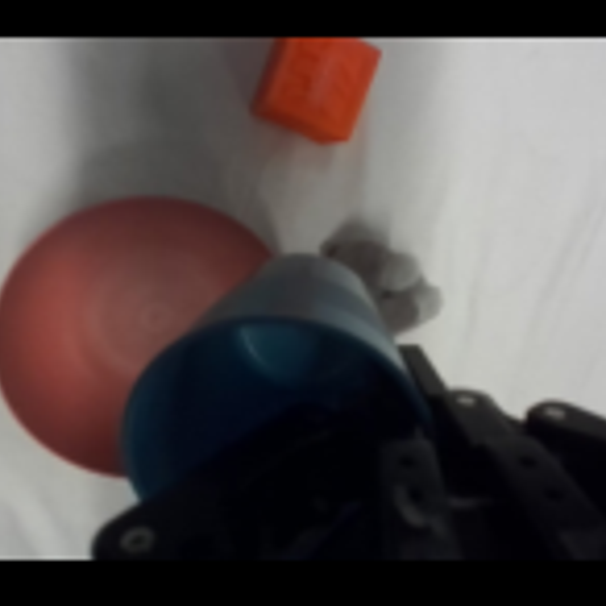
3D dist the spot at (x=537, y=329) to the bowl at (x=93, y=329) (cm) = 36.3
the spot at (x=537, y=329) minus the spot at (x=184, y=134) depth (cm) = 11.2
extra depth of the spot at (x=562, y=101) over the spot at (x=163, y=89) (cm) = 7.1
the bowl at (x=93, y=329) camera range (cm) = 33.7
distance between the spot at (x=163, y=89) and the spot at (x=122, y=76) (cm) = 2.5
